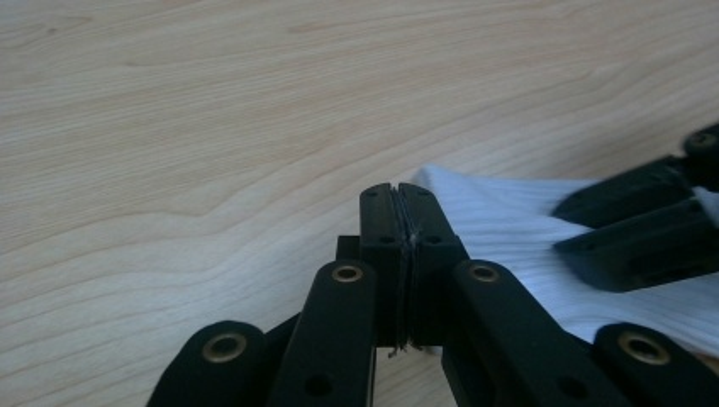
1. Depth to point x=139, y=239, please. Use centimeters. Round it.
15 centimeters, roughly.
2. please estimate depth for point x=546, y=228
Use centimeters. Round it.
12 centimeters.
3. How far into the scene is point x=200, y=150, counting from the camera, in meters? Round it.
Looks like 0.17 meters.
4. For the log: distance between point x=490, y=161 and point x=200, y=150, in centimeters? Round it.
About 13 centimeters apart.
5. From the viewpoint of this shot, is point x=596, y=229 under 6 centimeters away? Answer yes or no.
No.
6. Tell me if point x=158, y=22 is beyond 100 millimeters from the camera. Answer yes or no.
Yes.
